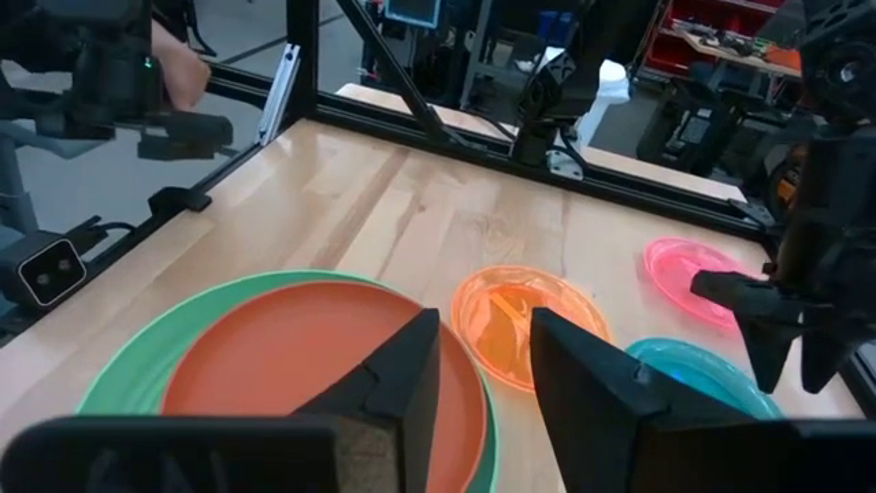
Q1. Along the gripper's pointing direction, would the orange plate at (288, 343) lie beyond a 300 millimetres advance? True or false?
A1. False

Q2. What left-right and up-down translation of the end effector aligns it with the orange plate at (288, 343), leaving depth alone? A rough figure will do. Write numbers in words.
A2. Left one hundred twenty millimetres and down one hundred nineteen millimetres

